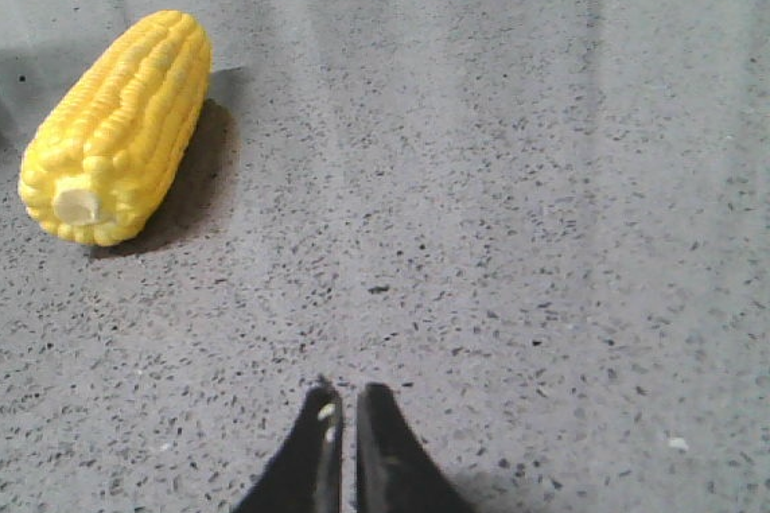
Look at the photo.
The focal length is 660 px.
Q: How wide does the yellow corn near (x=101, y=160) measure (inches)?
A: approximately 2 inches
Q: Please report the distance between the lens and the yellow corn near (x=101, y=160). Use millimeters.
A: approximately 217 millimeters
